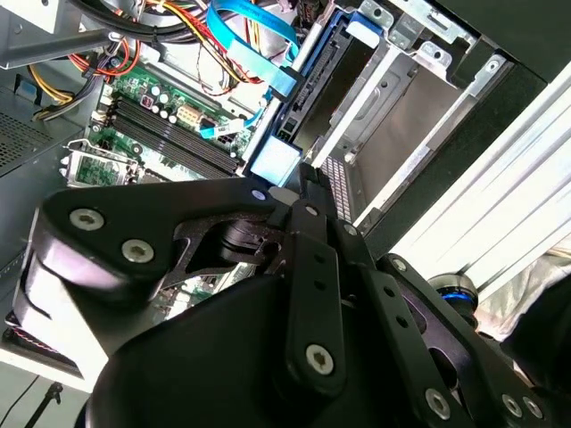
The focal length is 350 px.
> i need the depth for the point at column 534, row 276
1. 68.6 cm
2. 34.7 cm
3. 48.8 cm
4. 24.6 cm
1.
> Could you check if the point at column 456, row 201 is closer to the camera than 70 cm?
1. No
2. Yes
2.
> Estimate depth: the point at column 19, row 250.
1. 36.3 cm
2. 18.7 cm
1.
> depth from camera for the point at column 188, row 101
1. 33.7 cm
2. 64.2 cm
1.
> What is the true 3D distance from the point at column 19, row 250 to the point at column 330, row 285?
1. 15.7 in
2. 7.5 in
1.
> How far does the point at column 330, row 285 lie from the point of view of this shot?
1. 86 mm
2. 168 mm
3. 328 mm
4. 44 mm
1.
